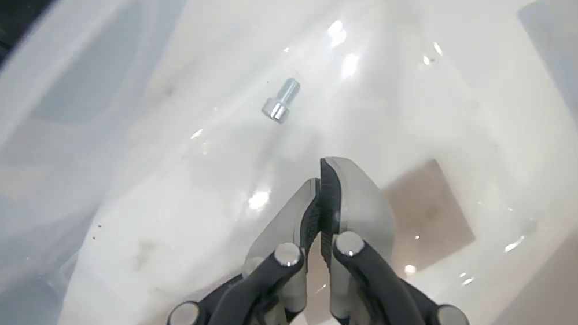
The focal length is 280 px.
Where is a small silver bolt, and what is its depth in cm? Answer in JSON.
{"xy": [280, 99], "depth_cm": 14.1}
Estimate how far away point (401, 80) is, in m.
0.141
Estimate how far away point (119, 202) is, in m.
0.152
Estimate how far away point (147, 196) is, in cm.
15.2
